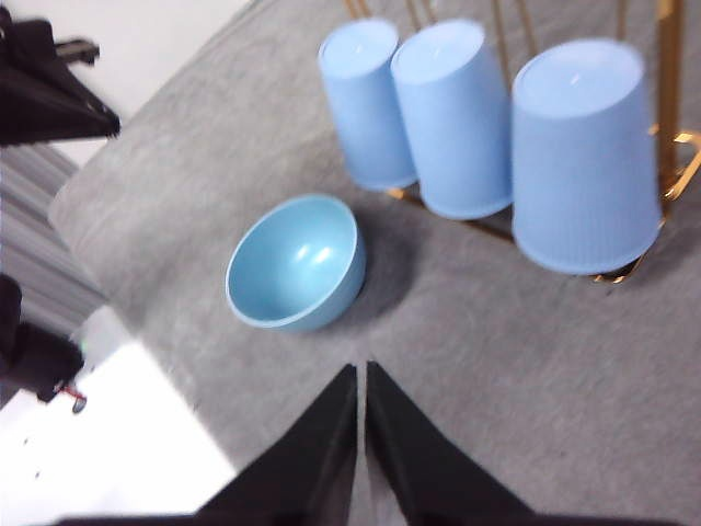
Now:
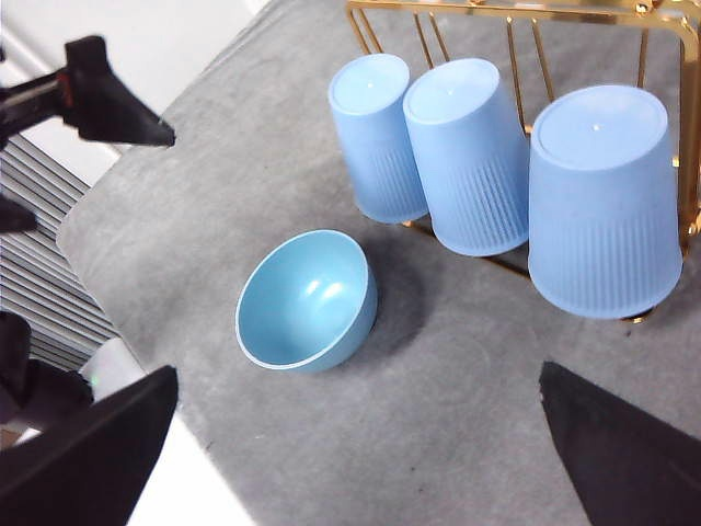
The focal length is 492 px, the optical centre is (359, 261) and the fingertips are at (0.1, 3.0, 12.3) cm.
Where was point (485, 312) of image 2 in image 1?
[471, 276]
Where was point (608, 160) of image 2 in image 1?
[586, 107]
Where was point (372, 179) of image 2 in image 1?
[362, 143]
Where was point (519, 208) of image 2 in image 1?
[504, 171]
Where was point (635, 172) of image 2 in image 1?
[612, 119]
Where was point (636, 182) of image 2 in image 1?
[613, 129]
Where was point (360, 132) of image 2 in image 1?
[350, 95]
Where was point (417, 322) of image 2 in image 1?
[405, 286]
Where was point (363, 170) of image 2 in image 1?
[353, 135]
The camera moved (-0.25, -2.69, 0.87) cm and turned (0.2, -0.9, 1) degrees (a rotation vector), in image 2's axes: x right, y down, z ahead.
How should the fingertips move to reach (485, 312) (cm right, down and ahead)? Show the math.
In image 1: (471, 276)
Lens distortion: small
With the camera's turn undone = (471, 276) rotated by (-0.2, 0.9, -1) degrees = (479, 276)
Shift in y = 276 - 312 = -36 px
Pixels from centre = 276 - 261 = 15 px
Depth = (focal length * move down - pixels from centre * move ahead) / shift = (492 * (-2.69) - 15 * 0.87) / (-36) = (-1323.48 - 13.05) / (-36) = -1336.53 / (-36) = 37.1 cm
Right of the camera = (x - centre x) * depth / focal length = (485 - 359) * 37.1 / 492 = 9.5 cm
Down from the camera = (y - centre y) * depth / focal length = (312 - 261) * 37.1 / 492 = 3.8 cm
Offset = (right, down, depth) - fingertips = (9.5, 3.8, 37.1) - (0.1, 3.0, 12.3) = (9.4, 0.8, 24.8) cm
Between the fingers? no
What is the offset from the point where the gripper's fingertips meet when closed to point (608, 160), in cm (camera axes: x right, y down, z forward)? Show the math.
In image 1: (586, 107)
Lens distortion: small
With the camera's turn undone = (586, 107) rotated by (-0.2, 0.9, -1) degrees = (592, 104)
Shift in y = 104 - 160 = -56 px
Pixels from centre = 104 - 261 = -157 px
Depth = (focal length * move down - pixels from centre * move ahead) / shift = (492 * (-2.69) - (-157) * 0.87) / (-56) = (-1323.48 - (-136.59)) / (-56) = -1186.89 / (-56) = 21.2 cm
Right of the camera = (x - centre x) * depth / focal length = (608 - 359) * 21.2 / 492 = 10.7 cm
Down from the camera = (y - centre y) * depth / focal length = (160 - 261) * 21.2 / 492 = -4.4 cm
Offset = (right, down, depth) - fingertips = (10.7, -4.4, 21.2) - (0.1, 3.0, 12.3) = (10.6, -7.4, 8.9) cm
Between the fingers? no
